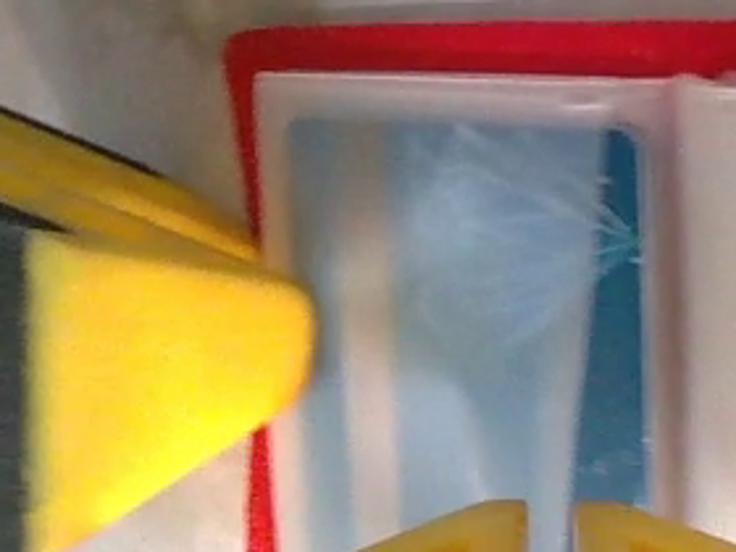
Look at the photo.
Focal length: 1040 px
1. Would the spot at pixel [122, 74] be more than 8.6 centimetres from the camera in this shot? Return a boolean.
true
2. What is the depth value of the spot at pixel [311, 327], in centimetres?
around 14.1 centimetres
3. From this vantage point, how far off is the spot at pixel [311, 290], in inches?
around 5.8 inches
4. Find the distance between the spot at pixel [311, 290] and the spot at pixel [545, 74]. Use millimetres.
around 50 millimetres
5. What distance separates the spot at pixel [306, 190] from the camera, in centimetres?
around 14.4 centimetres
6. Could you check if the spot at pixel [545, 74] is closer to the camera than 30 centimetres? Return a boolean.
true
